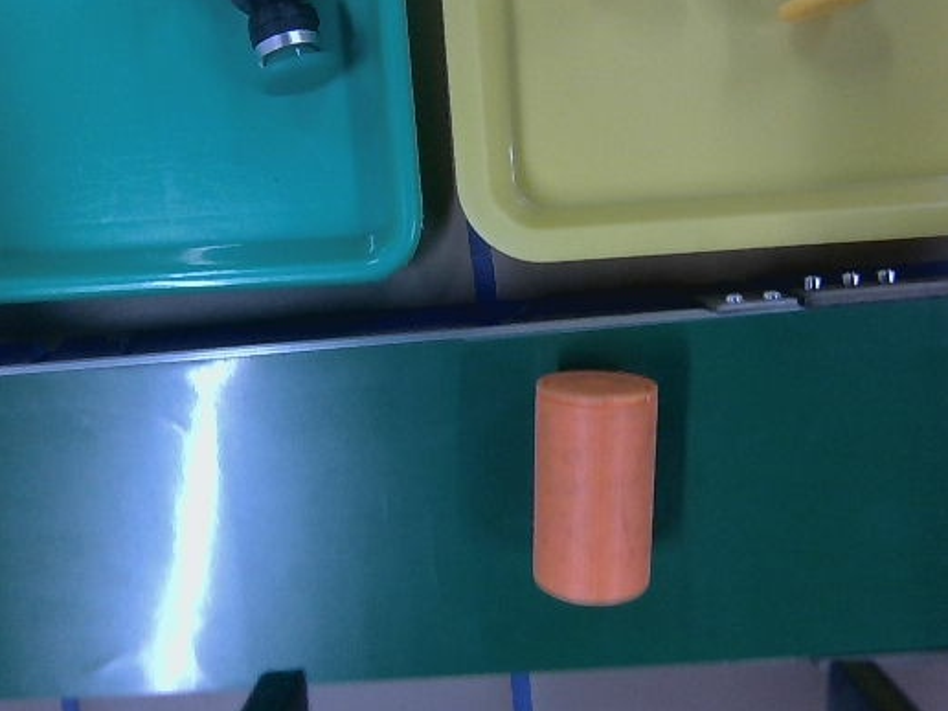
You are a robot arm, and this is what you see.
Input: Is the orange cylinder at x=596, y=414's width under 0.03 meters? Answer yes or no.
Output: no
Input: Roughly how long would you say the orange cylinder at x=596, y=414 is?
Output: 0.090 meters
